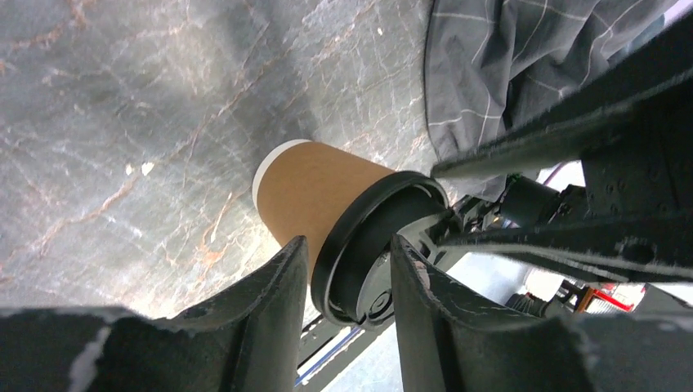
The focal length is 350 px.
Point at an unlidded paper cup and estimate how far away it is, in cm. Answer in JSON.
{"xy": [311, 179], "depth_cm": 17.9}
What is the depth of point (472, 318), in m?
0.065
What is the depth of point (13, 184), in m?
0.142
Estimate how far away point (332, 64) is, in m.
0.218
